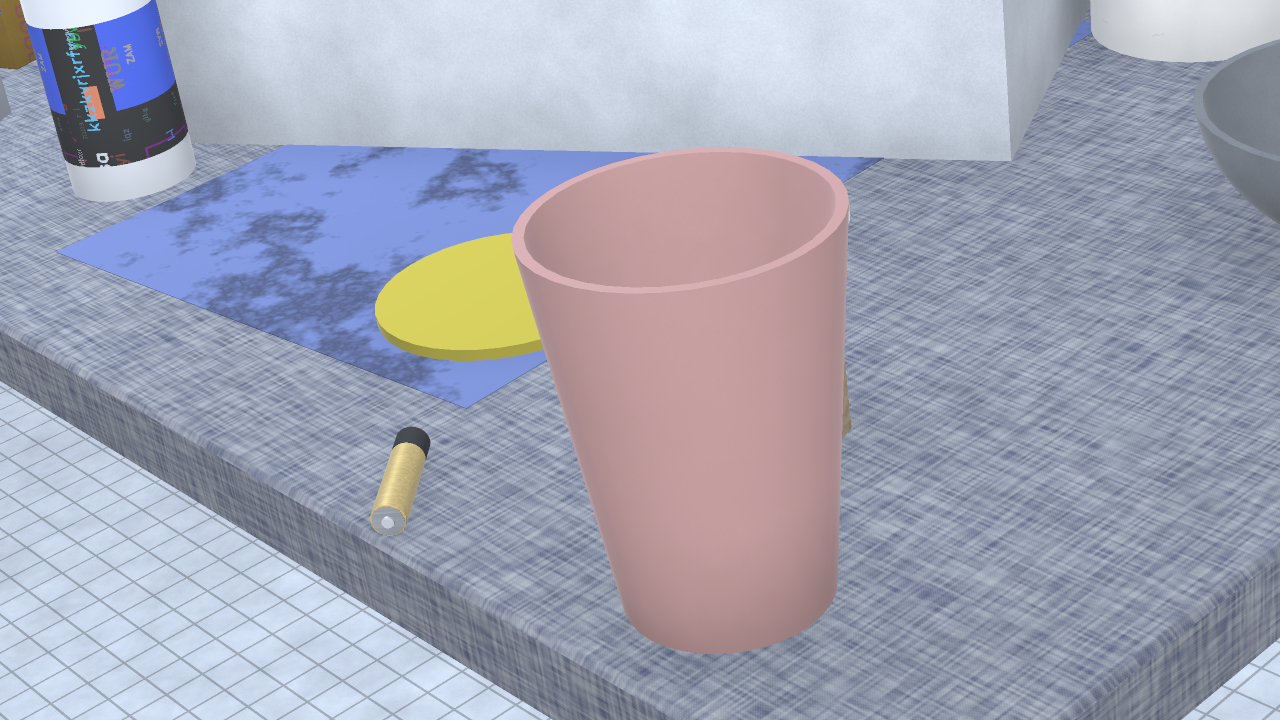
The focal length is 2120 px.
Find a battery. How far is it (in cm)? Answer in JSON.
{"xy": [400, 481], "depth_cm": 60.4}
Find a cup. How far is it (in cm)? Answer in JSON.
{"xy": [701, 381], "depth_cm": 48.1}
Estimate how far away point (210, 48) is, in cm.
86.8
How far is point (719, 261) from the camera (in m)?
0.545
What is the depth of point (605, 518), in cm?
52.3
